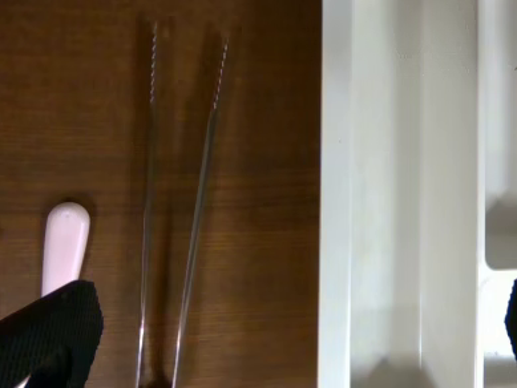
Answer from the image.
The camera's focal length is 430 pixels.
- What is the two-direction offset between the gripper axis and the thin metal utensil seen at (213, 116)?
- Left 5.6cm; down 2.4cm.
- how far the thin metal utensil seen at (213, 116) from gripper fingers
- Approx. 18.3cm.
